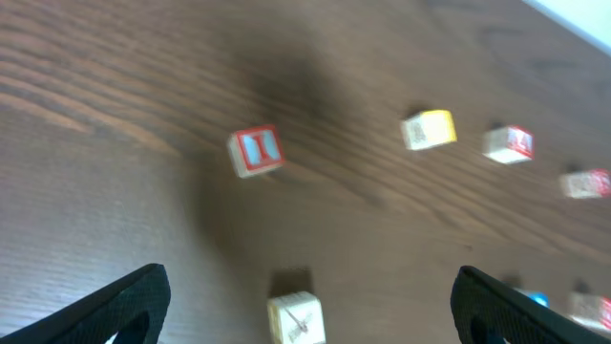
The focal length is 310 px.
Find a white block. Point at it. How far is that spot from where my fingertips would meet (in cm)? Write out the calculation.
Where the fingertips would meet: pixel (304, 282), depth ~ 9.5 cm
White block: pixel (508, 141), depth ~ 33.1 cm
Forward = object depth - fingertip depth = 33.1 - 9.5 = 23.6 cm
Right of the fingertips ~ 21.7 cm
Down from the fingertips ~ -6.7 cm
Total distance = sqrt(forward**2 + right**2 + down**2) = sqrt(23.6**2 + 21.7**2 + (-6.7)**2) = 32.8 cm
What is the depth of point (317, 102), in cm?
28.1
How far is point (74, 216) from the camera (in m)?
0.20
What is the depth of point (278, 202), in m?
0.25
